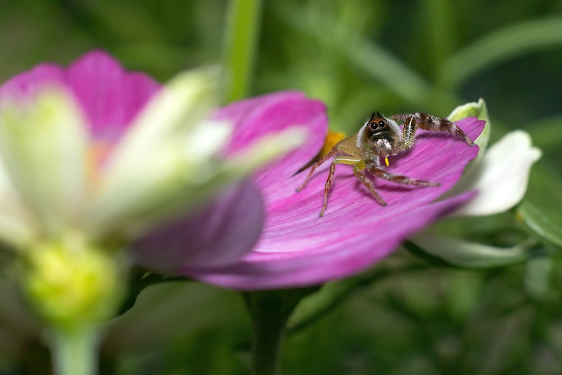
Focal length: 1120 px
### How long would a straight line from the pink flower at pixel (348, 204) to the white petal at pixel (166, 119) be? [inches] Tell me briefly.
Estimated: 1.4 inches.

### What's the distance from my viewpoint to the white petal at pixel (166, 119)? [inches] Answer in a sentence.
Its depth is about 3.1 inches.

